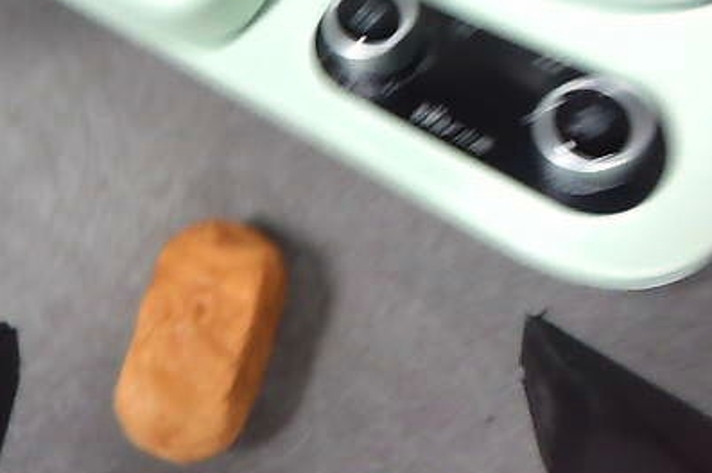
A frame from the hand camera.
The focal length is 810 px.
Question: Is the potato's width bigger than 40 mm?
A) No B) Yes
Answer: B

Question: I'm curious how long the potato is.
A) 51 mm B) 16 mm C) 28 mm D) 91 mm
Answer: D

